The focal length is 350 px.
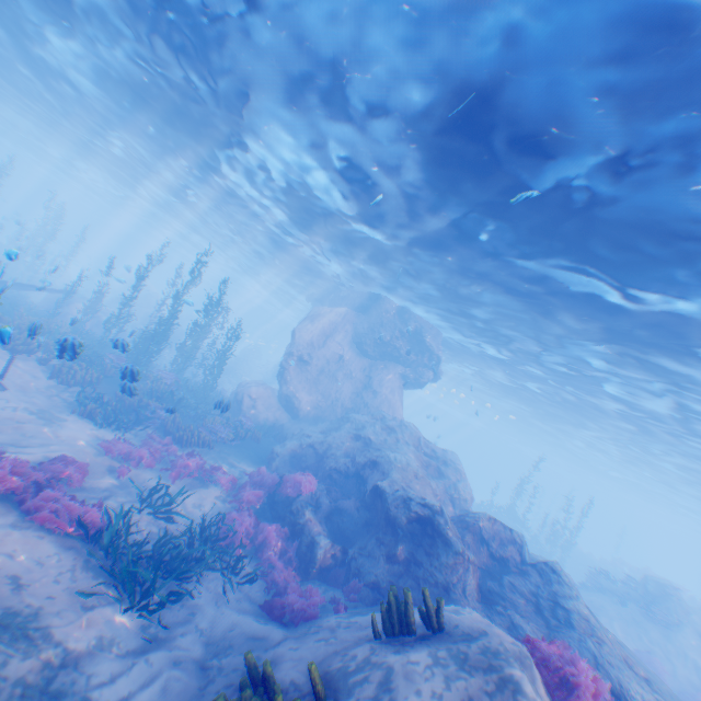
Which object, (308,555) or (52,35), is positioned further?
(52,35)

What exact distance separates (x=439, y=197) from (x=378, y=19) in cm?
540

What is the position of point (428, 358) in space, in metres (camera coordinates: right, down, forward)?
(5.57, 0.58, 24.92)

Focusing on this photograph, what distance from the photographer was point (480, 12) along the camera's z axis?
639 centimetres

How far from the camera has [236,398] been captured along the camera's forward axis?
20.9 metres

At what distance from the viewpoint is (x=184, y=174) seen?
909 inches

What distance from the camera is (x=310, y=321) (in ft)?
79.8

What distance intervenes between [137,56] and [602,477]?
7030 cm

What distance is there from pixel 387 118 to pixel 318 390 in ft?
53.3

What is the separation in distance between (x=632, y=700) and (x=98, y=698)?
973 cm

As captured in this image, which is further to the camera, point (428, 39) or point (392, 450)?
point (392, 450)

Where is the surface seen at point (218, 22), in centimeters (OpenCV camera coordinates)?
(-366, -910, 972)

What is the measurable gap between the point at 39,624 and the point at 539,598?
11.0 metres

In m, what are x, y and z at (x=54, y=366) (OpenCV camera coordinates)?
(-12.90, 0.69, 15.26)

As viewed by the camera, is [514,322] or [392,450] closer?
[392,450]

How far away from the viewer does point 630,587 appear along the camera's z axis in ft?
71.8

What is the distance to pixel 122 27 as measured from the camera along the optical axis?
12125 millimetres

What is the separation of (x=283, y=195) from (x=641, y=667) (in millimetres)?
21684

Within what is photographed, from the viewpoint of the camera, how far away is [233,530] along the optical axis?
31.1ft

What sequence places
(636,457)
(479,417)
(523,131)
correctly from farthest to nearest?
1. (479,417)
2. (636,457)
3. (523,131)

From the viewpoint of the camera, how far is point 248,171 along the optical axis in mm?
17641

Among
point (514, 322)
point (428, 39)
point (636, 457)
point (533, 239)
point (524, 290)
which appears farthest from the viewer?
point (636, 457)

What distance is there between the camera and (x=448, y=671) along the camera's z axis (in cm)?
479
